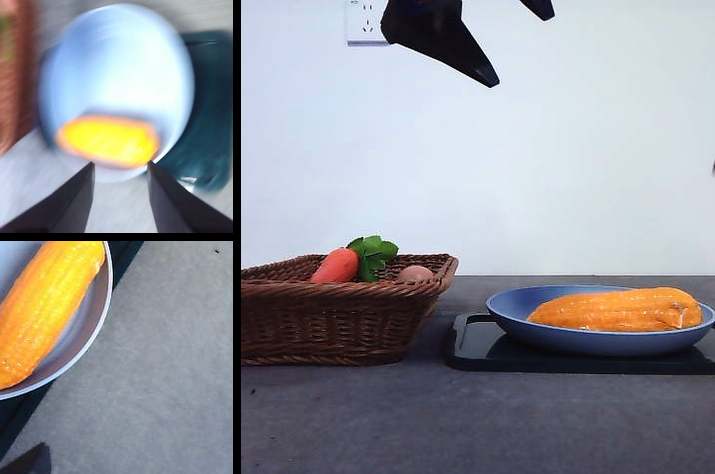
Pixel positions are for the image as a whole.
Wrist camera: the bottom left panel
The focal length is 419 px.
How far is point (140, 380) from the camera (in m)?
0.35
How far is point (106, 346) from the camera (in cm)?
35.1
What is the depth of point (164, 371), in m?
0.36
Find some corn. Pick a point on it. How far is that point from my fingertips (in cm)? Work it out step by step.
Where the fingertips would meet: at (160, 452), depth ≈ 12.3 cm
Corn: at (43, 304), depth ≈ 29.3 cm
Forward = object depth - fingertip depth = 29.3 - 12.3 = 17.0 cm
Right of the fingertips ≈ -8.0 cm
Down from the fingertips ≈ -6.3 cm
Distance = √(forward² + right² + down²) = √(17.0² + (-8.0)² + (-6.3)²) = 19.8 cm
